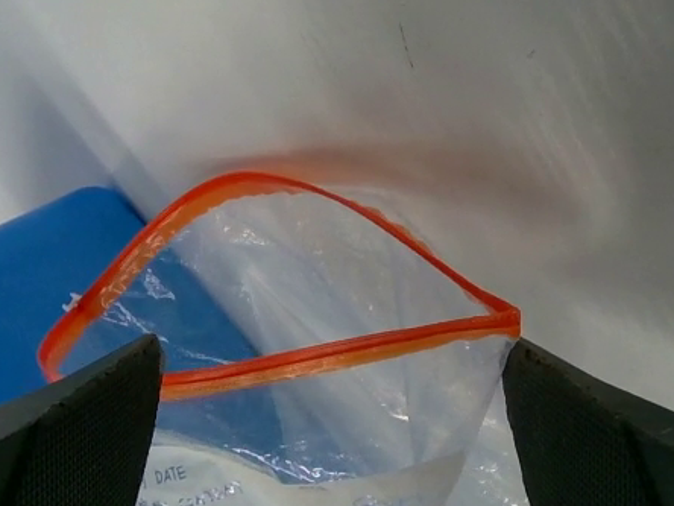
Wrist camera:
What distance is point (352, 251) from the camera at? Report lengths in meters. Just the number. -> 0.219
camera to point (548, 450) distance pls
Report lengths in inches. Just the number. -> 4.8
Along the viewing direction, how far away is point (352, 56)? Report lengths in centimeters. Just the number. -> 17.0
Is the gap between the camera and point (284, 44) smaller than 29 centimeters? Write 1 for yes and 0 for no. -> 1
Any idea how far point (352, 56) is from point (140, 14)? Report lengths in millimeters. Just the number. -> 102
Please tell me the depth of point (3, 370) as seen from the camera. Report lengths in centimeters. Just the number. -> 26.7
